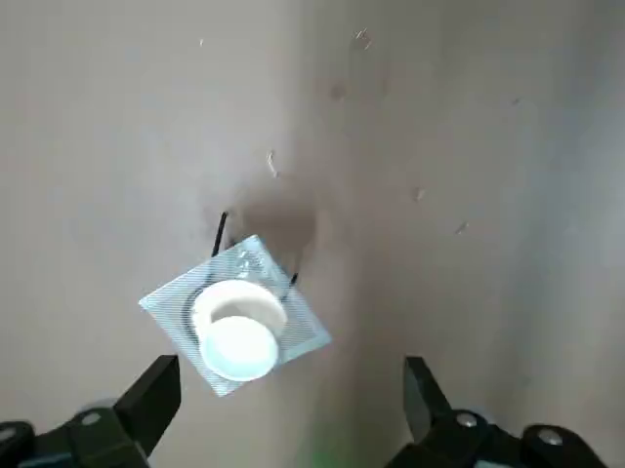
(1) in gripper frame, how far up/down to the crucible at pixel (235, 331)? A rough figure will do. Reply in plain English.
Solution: You'd move 5 centimeters down.
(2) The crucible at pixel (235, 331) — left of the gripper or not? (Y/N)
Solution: Y
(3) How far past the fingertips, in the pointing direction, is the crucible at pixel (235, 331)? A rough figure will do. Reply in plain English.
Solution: 17 centimeters more.
